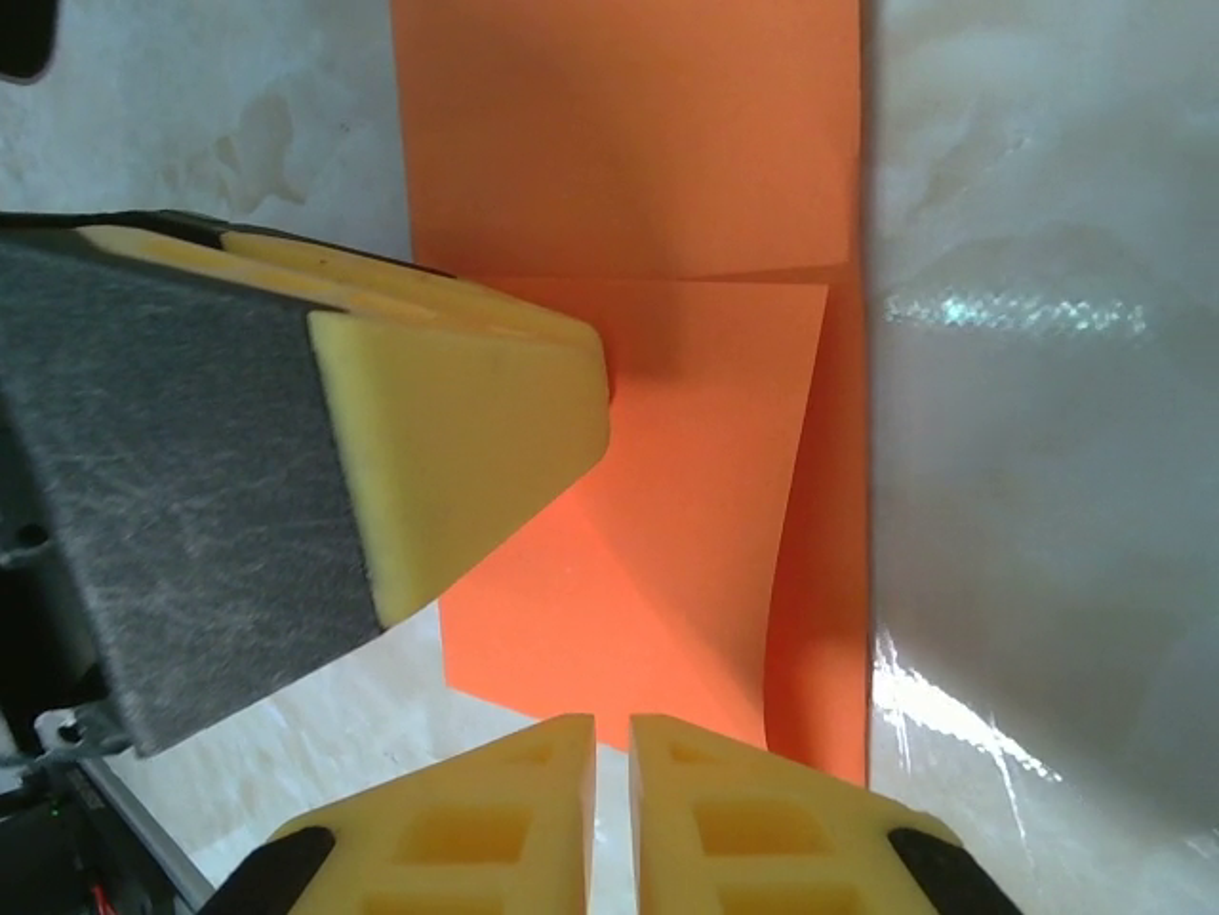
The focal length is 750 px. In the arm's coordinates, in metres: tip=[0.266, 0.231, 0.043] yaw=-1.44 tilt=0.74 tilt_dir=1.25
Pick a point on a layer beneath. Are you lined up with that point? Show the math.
Layer beneath: at (823, 572)
Where the gripper would land if lowered vertically: (748, 660)
Gap right in the picture ≈ 0.012 m
Gap up in the picture ≈ 0.018 m
Picture right, in the arm's axes = (cos(yaw), sin(yaw)) = (cos(-1.44), sin(-1.44)) = (0.130, -0.991)
Picture up, in the arm's axes = (-sin(yaw), cos(yaw)) = (0.991, 0.130)
Move = gap right × picture right + gap up × picture up = 0.012 × (0.130, -0.991) + 0.018 × (0.991, 0.130) = (0.019, -0.010) m
Target = tip + move = (0.266, 0.231) + (0.019, -0.010) = (0.285, 0.221) m
Distance to move = √(0.019² + (-0.010)²) = 0.021 m
Lined up (within 0.02 m)? 0.021 ≥ 0.02, so no
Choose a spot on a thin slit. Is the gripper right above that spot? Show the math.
Thin slit: at (612, 801)
Where the gripper would land if lowered vertically: (748, 660)
Gap right in the picture ≈ -0.029 m
Gap up in the picture ≈ -0.038 m
Picture right, in the arm's axes = (cos(yaw), sin(yaw)) = (cos(-1.44), sin(-1.44)) = (0.130, -0.991)
Picture up, in the arm's axes = (-sin(yaw), cos(yaw)) = (0.991, 0.130)
Move = gap right × picture right + gap up × picture up = -0.029 × (0.130, -0.991) + (-0.038) × (0.991, 0.130) = (-0.041, 0.024) m
Target = tip + move = (0.266, 0.231) + (-0.041, 0.024) = (0.225, 0.255) m
Distance to move = √((-0.041)² + 0.024²) = 0.048 m
Lined up (within 0.02 m)? 0.048 ≥ 0.02, so no
